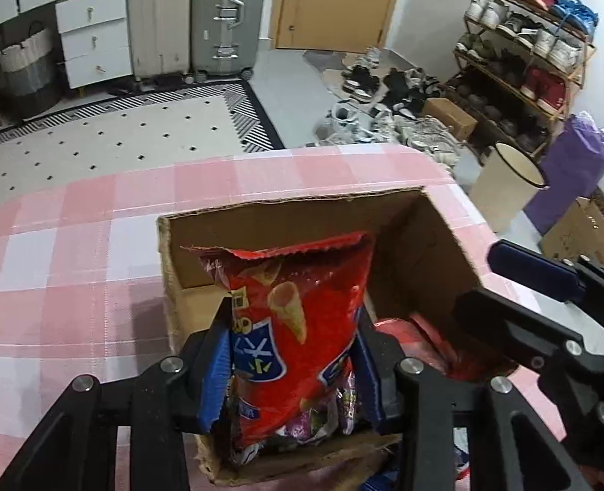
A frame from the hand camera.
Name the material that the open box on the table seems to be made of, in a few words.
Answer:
Brown corrugated cardboard
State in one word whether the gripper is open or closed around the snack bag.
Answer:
Closed
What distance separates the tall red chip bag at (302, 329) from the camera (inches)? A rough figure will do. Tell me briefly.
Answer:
Around 4 inches.
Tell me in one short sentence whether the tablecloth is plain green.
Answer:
No, the tablecloth is pink and white checked.
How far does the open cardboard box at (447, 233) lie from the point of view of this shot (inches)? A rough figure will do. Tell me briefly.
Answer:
Approximately 9 inches.
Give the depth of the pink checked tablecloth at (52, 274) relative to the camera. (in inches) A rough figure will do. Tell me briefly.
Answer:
Maybe 9 inches.
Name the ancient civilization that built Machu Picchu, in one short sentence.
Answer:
The Inca civilization built Machu Picchu.
